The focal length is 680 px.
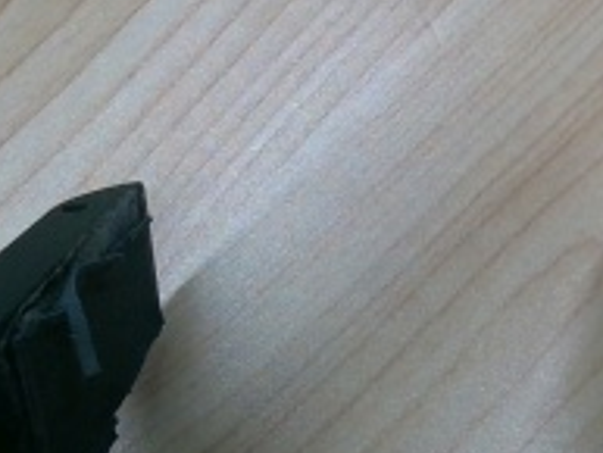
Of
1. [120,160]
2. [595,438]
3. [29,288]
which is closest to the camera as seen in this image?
[29,288]

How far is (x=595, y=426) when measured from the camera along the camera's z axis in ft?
0.299

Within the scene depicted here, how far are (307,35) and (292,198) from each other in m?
0.034

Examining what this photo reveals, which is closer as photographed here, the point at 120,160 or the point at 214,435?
the point at 214,435

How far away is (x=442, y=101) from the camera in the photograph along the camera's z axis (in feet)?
0.384

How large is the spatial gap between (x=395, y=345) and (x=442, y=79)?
49 millimetres

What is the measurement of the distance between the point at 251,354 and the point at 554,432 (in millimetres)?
45

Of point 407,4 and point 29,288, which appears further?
point 407,4

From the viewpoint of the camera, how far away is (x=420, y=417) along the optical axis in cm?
9.4

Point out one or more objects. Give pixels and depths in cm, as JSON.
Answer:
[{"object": "worktop", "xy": [410, 57], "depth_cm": 12.1}]

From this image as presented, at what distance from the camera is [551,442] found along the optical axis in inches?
3.58

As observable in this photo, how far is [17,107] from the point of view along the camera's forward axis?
0.124m

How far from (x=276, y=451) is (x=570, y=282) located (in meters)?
0.050

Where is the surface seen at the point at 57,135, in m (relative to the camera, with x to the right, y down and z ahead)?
(-0.041, -0.015, 0.120)

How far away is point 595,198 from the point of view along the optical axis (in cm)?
10.6

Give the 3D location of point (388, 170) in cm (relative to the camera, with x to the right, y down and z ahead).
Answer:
(1.5, -0.9, 11.2)

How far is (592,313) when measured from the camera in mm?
98

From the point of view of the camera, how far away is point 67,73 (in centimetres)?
12.6
